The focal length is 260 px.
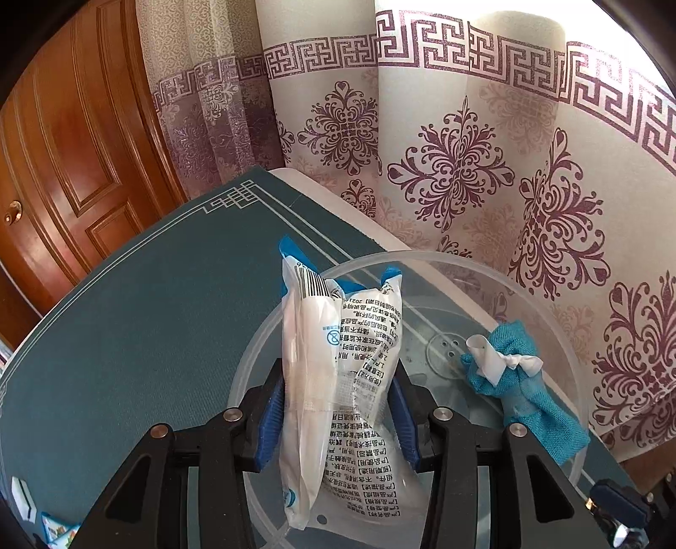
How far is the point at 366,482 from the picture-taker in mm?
76

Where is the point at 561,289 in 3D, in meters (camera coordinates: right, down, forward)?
(0.169, -0.006, 0.146)

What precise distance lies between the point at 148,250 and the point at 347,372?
12.98 inches

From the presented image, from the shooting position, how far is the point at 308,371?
9.0 cm

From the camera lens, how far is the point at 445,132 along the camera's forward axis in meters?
0.165

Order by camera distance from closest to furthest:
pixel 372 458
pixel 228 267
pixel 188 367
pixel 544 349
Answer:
pixel 372 458
pixel 544 349
pixel 188 367
pixel 228 267

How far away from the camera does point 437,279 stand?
19.5 centimetres

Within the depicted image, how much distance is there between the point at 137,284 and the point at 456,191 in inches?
14.38

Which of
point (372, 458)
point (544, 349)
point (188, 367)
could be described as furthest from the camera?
point (188, 367)

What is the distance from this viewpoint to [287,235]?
0.262 metres

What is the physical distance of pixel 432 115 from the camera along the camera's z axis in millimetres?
154

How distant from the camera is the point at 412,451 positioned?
0.068 meters

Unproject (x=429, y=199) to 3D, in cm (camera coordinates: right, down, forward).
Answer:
(8.1, -8.9, 21.5)

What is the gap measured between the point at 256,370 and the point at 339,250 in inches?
5.56

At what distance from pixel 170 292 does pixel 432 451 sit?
263 mm

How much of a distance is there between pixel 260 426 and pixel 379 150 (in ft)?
0.719

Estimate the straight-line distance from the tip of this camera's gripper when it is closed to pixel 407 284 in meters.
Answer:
0.095

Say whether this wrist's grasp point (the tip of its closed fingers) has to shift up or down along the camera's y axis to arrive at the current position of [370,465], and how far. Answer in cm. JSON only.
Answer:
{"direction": "down", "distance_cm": 2.6}

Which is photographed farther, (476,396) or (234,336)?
(234,336)

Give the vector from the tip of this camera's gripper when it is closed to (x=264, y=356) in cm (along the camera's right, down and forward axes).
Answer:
(-4.5, 0.1, 1.8)

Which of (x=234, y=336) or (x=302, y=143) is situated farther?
(x=302, y=143)

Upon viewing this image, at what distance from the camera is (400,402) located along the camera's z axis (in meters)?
0.087

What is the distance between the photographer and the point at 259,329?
0.156 meters

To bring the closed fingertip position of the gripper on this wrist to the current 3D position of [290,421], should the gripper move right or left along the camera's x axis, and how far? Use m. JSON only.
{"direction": "left", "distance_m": 0.018}

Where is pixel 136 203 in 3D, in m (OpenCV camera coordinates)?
(-0.653, -0.300, 0.606)

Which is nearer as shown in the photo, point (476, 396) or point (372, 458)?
point (372, 458)

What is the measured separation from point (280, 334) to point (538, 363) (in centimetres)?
15.9
